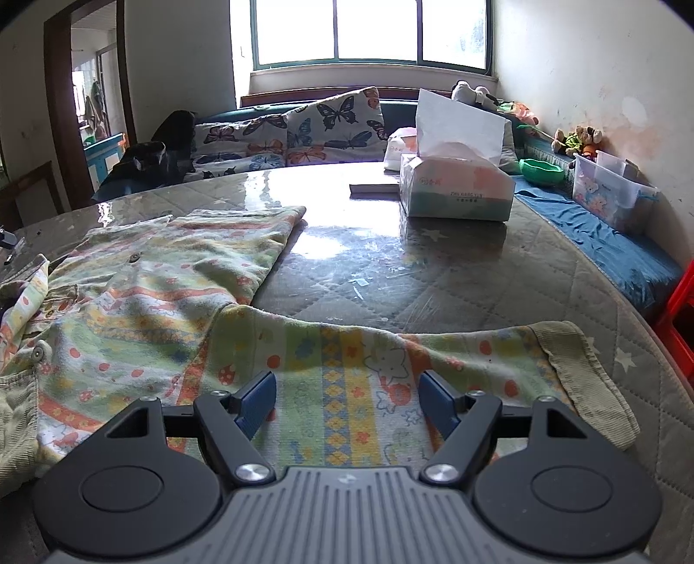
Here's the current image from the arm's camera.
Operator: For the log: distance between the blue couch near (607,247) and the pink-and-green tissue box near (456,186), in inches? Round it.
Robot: 42 in
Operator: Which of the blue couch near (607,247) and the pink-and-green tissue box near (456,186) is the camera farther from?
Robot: the blue couch
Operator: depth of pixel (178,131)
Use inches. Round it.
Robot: 61 in
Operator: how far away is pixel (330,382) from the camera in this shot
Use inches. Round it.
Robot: 7 in
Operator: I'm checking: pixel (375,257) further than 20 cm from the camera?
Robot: yes
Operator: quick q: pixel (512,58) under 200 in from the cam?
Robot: yes
